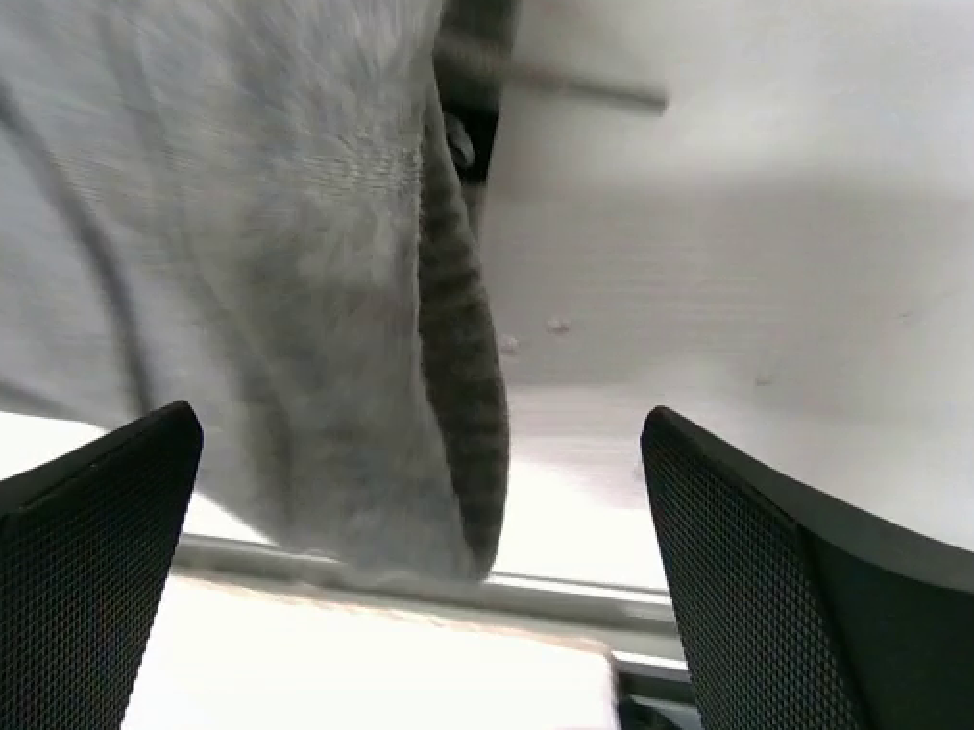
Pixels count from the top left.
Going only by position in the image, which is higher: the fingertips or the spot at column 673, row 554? the fingertips
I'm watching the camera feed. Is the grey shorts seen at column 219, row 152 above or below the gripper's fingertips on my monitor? above
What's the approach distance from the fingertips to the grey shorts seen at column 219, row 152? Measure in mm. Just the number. 76
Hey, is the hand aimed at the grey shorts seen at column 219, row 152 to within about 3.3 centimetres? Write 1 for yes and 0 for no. 0
